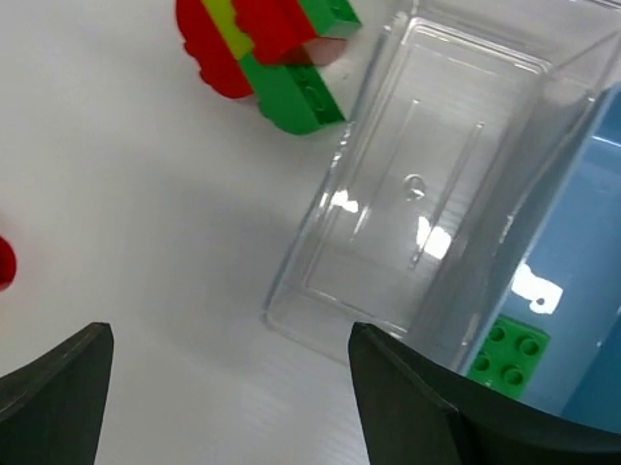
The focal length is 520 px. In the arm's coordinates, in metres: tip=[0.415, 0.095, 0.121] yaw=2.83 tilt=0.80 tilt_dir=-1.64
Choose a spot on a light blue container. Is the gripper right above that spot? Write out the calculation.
Light blue container: pixel (575, 283)
Going straight down, the gripper lands at: (294, 279)
Gap right in the picture ~ 0.135 m
Gap up in the picture ~ 0.001 m
Picture right, in the arm's axes = (cos(yaw), sin(yaw)) = (cos(2.83), sin(2.83)) = (-0.952, 0.307)
Picture up, in the arm's axes = (-sin(yaw), cos(yaw)) = (-0.307, -0.952)
Move = gap right * picture right + gap up * picture up = 0.135 * (-0.952, 0.307) + 0.001 * (-0.307, -0.952) = (-0.129, 0.040) m
Target = tip + move = (0.415, 0.095) + (-0.129, 0.040) = (0.286, 0.135) m
Distance to move = sqrt((-0.129)**2 + 0.040**2) = 0.135 m
Lined up (within 0.02 m)? 0.135 >= 0.02, so no
